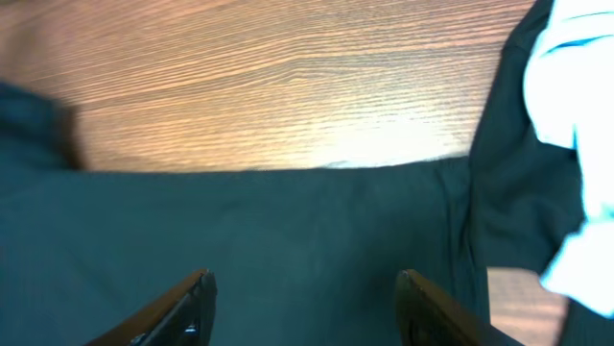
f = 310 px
How far apart are the fingertips and the black cloth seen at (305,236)?
Approximately 7.0 inches.
